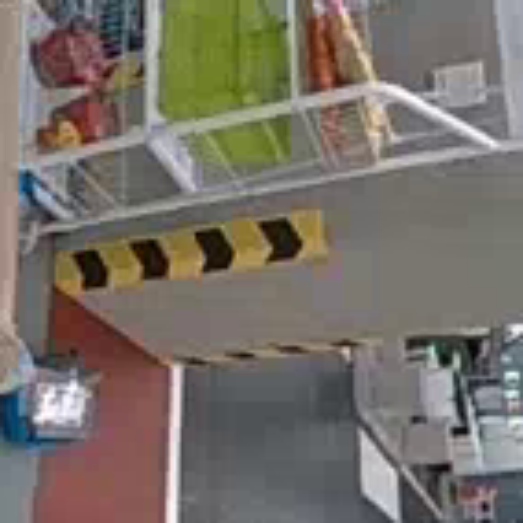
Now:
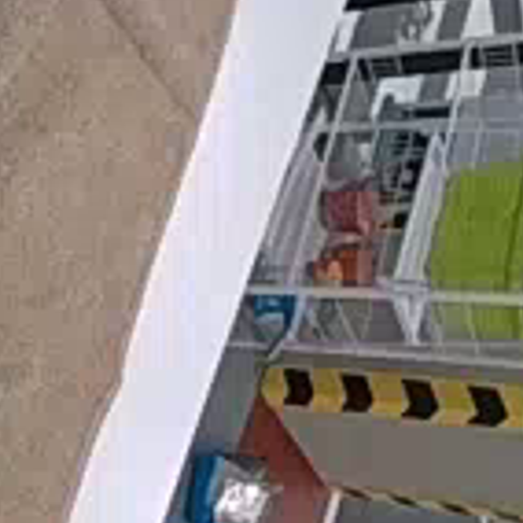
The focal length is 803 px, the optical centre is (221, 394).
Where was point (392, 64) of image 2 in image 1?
out of view
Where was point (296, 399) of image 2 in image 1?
[93, 282]
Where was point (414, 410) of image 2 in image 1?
[212, 262]
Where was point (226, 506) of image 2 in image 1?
[47, 412]
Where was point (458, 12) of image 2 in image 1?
out of view
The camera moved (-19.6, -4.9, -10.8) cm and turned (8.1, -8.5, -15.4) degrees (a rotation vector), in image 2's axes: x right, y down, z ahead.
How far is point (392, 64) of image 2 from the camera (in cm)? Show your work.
In image 1: out of view, so can't triangulate
Depth ~ 196.0 cm
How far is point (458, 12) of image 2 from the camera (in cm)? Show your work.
In image 1: out of view, so can't triangulate
Depth ~ 400.5 cm
